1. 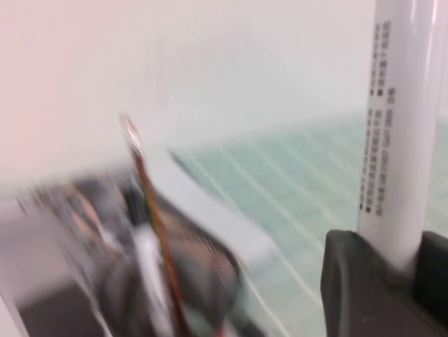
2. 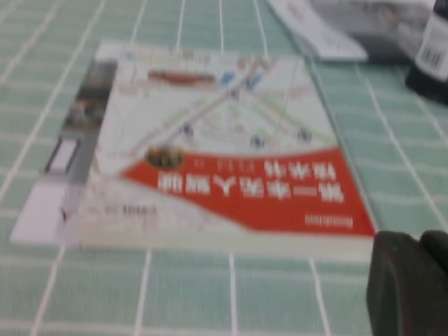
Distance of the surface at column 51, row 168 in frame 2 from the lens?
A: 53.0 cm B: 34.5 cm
B
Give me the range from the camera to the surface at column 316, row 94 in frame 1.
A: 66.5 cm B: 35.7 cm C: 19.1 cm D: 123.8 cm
A
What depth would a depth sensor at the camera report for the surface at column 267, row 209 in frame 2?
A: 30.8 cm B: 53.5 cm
A
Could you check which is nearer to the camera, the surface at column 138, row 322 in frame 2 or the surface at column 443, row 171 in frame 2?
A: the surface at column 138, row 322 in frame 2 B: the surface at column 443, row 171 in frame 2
A
